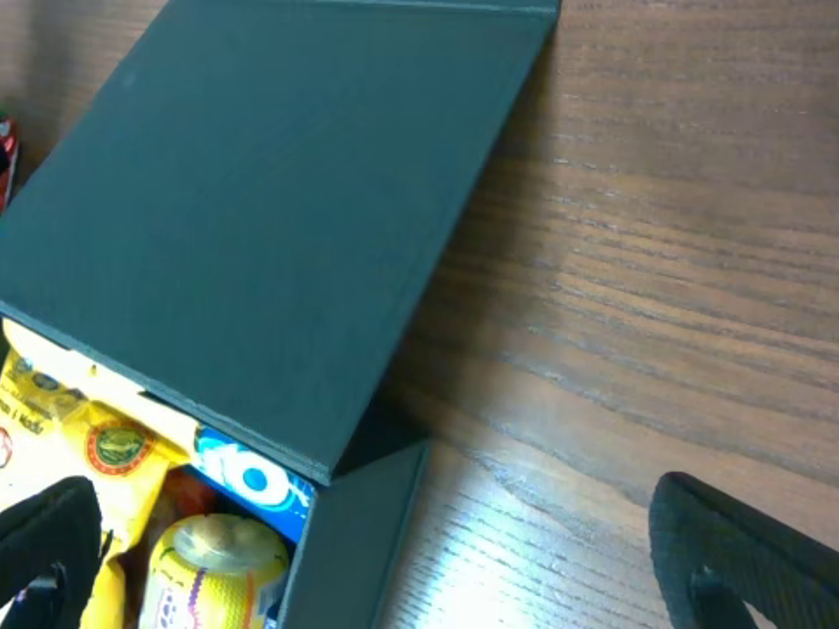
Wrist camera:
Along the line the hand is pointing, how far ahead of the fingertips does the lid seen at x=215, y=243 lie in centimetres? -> 12.4
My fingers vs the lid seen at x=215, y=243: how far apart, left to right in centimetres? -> left by 5.5
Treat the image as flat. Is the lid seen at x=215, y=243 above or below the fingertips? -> above
